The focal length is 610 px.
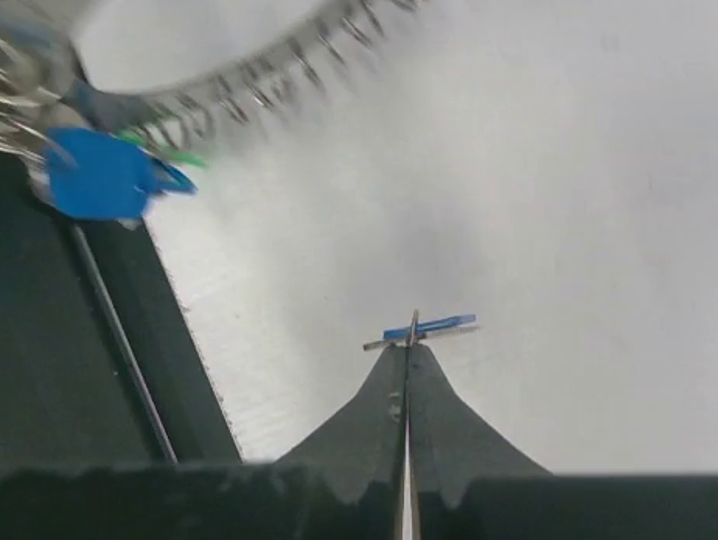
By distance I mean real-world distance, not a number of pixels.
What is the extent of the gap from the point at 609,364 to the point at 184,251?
0.674 feet

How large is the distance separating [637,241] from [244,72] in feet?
0.645

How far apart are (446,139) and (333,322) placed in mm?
99

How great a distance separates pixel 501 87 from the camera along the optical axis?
10.77 inches

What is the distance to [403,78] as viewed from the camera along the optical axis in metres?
0.276

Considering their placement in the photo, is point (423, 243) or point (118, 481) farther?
point (423, 243)

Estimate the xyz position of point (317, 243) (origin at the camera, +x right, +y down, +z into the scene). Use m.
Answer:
(-0.018, -0.012, 0.282)

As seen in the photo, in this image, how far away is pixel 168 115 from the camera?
11.16 inches

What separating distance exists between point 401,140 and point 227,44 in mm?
89

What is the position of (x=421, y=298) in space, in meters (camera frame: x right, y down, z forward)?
(0.030, 0.013, 0.280)

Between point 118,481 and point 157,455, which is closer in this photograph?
point 118,481

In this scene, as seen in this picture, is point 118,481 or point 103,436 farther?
point 103,436

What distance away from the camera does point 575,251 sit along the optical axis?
10.82 inches

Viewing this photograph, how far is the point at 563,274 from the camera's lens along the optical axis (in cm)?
27.5

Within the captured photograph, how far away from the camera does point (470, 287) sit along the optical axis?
27.8 cm

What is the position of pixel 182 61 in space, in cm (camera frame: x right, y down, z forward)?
(-7.9, -9.4, 28.2)

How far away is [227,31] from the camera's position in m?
0.280

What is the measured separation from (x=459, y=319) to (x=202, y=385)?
124 millimetres

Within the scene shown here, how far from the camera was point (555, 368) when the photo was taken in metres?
0.277

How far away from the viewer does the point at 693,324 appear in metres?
0.273

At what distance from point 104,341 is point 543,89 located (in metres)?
0.233
